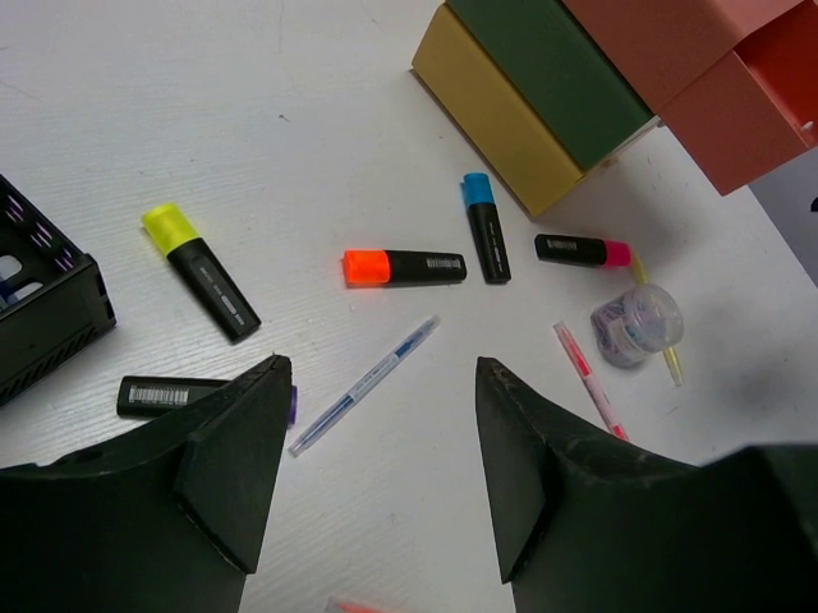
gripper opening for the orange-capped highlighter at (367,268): 26 mm
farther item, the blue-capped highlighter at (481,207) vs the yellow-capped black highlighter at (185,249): the blue-capped highlighter
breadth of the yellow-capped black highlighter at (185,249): 25 mm
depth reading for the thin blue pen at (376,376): 366 mm
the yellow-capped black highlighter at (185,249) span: 107 mm
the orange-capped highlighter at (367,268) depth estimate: 383 mm
